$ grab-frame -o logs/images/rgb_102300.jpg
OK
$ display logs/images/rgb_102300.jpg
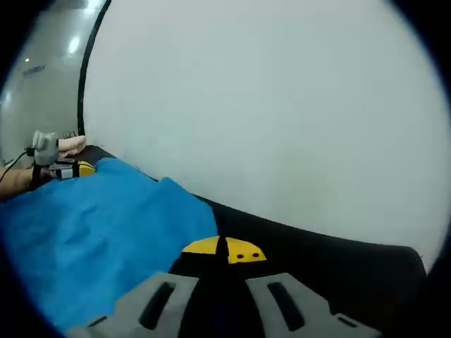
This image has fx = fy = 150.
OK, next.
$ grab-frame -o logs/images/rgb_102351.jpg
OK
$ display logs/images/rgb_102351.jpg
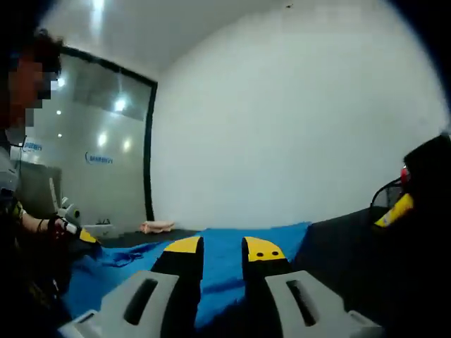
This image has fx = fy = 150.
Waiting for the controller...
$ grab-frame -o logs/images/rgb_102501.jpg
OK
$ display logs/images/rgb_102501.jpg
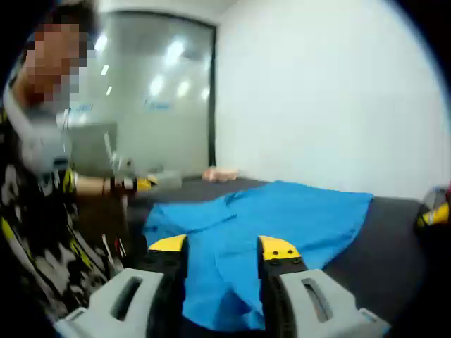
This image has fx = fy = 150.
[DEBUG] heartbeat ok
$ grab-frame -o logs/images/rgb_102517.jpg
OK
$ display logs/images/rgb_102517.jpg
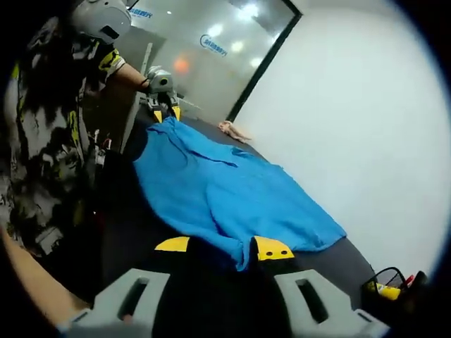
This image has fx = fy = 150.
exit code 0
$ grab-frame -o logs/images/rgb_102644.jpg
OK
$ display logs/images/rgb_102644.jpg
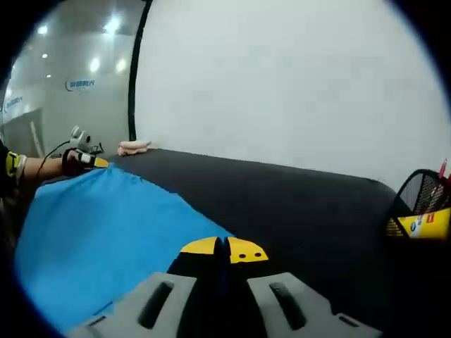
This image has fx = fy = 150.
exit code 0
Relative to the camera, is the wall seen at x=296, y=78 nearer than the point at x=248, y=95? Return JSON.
{"result": true}
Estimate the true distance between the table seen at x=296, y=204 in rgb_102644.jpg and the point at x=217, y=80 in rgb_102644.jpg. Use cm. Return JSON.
{"result_cm": 49.4}
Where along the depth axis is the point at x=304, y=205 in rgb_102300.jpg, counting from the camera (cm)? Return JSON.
{"result_cm": 16.8}
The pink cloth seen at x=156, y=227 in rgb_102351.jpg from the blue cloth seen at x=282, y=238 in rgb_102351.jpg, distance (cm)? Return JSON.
{"result_cm": 67.0}
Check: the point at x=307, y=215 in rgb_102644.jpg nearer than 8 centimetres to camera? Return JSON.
{"result": false}
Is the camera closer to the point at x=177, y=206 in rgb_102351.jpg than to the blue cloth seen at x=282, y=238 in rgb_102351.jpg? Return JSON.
{"result": false}
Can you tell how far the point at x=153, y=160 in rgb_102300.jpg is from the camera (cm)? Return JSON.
{"result_cm": 28.8}
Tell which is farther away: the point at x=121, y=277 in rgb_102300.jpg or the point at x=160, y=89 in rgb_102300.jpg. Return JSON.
{"result": "point at x=160, y=89 in rgb_102300.jpg"}
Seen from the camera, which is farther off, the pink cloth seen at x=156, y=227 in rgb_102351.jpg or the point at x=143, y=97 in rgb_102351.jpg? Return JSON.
{"result": "point at x=143, y=97 in rgb_102351.jpg"}
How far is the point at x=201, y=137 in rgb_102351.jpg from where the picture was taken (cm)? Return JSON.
{"result_cm": 84.5}
